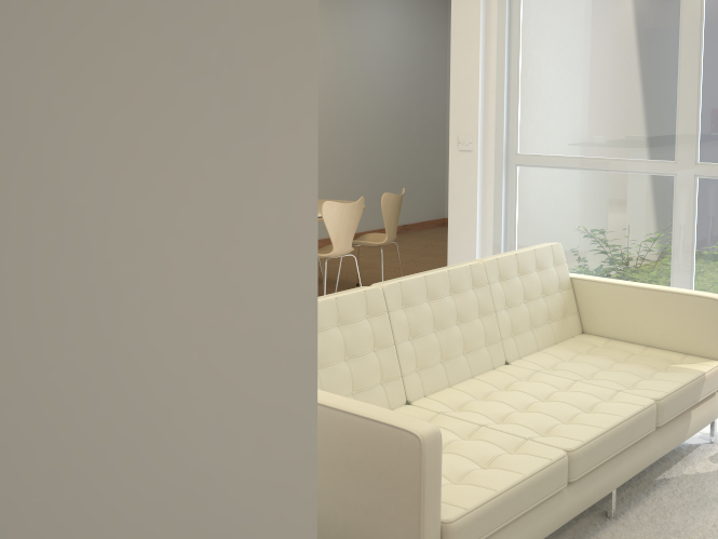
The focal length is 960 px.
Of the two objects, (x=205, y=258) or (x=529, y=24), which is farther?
(x=529, y=24)

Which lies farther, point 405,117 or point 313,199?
point 405,117

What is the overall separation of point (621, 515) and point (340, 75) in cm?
726

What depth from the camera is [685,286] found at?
6400 mm

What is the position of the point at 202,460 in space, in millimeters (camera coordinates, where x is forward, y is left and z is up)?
(233, 38, -46)

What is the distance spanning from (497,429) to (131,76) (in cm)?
368

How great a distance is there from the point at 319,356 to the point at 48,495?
3.49 m

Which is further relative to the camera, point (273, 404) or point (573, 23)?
point (573, 23)

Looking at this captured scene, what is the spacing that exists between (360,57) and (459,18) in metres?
3.84

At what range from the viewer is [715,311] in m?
4.77

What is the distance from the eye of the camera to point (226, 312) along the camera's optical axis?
0.23m

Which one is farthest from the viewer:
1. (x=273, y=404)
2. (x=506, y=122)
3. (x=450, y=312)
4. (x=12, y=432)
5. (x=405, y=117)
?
(x=405, y=117)

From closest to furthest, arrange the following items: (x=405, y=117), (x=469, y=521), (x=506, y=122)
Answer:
1. (x=469, y=521)
2. (x=506, y=122)
3. (x=405, y=117)

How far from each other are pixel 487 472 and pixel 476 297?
50.9 inches

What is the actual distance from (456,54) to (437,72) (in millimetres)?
4947

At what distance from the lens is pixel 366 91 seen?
1088 centimetres

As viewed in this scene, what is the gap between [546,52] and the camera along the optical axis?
22.2 ft

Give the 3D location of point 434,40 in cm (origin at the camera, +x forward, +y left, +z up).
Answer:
(1179, -95, 285)

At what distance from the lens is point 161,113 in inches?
8.2

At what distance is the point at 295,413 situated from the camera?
0.84 feet

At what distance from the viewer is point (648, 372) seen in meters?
4.58

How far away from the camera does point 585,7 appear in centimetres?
653

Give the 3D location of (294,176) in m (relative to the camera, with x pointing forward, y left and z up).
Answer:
(0.24, 0.02, 0.02)
